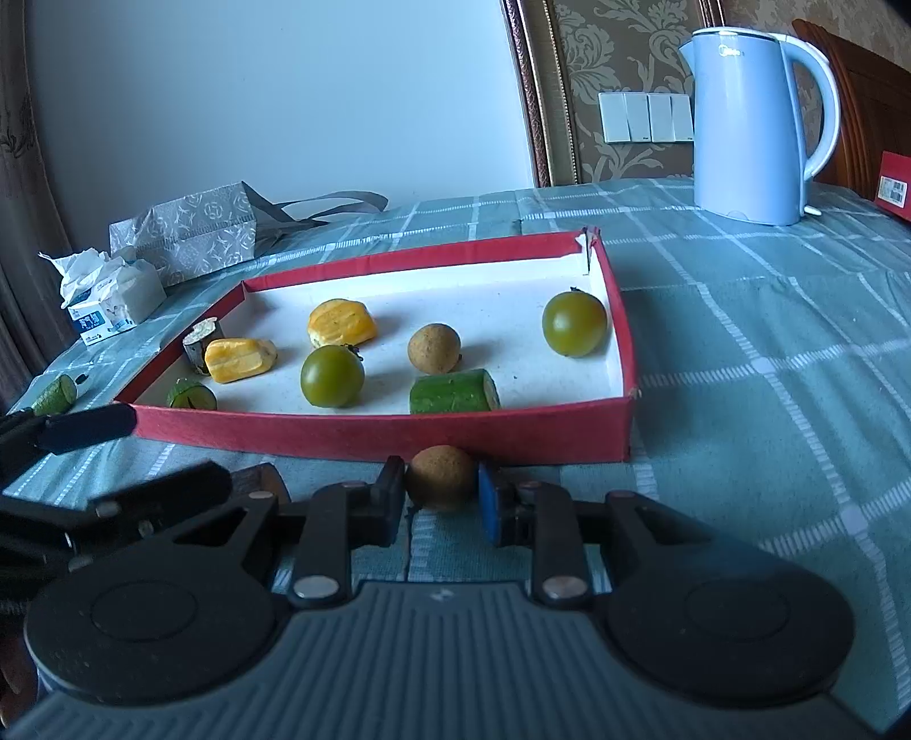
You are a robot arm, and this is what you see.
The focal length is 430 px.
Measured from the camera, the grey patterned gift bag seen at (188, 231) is 54 centimeters away.
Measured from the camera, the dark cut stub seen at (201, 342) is 29 centimeters away.
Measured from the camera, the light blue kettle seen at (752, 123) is 31 centimeters away.
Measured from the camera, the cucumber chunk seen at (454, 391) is 17 centimeters away.
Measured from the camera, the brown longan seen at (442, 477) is 13 centimeters away.
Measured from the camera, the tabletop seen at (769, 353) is 19 centimeters away.
